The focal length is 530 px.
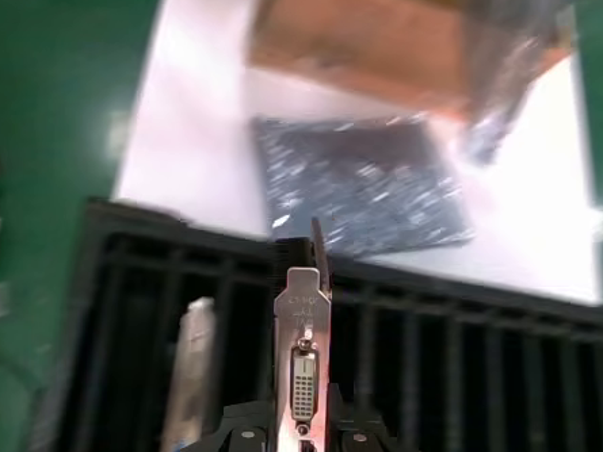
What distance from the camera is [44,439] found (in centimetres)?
31.5

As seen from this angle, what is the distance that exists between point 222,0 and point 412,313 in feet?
1.420

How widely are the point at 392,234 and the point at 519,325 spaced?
0.537 feet

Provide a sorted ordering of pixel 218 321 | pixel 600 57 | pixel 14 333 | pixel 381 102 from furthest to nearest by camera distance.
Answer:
pixel 600 57
pixel 14 333
pixel 381 102
pixel 218 321

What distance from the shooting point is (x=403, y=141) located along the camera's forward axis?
25.27 inches

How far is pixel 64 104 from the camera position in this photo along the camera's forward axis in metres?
1.226

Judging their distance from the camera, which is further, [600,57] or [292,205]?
[600,57]

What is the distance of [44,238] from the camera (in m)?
1.120

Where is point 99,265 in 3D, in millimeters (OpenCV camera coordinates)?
(-137, 27, 355)

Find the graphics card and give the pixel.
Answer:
(301,336)

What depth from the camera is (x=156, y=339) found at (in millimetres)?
377

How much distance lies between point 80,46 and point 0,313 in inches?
26.99

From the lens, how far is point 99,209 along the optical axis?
0.358m

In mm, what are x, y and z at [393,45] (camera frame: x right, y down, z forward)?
(97, -192, 559)

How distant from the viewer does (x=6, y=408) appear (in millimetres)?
1006

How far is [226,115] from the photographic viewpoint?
583mm

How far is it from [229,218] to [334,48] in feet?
0.713

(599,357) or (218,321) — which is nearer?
(218,321)

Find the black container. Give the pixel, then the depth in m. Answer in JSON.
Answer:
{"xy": [484, 321], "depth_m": 0.472}
